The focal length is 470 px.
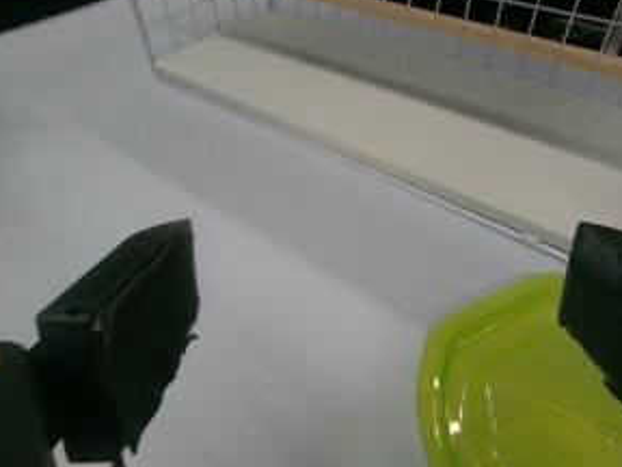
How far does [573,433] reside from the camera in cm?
17.6

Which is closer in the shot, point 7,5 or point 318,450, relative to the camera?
point 318,450

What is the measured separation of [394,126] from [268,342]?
17.6cm

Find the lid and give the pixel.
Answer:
(510, 398)

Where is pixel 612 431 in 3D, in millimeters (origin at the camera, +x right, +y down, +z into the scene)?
(115, 76, 174)

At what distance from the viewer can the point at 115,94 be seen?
15.75 inches

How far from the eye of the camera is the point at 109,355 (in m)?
0.065

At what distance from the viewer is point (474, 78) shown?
36.1cm

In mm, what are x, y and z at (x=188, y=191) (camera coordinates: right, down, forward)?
(-78, -27, 305)

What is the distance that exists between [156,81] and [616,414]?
402 millimetres

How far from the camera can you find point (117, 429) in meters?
0.068

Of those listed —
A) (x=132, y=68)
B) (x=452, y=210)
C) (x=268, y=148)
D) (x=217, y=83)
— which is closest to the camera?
(x=452, y=210)

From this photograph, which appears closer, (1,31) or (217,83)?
(217,83)

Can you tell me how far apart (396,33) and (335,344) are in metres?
0.351

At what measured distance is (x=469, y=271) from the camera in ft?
0.808

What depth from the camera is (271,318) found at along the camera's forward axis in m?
0.232

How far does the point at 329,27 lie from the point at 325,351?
1.115ft

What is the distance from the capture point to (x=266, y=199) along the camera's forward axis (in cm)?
29.6
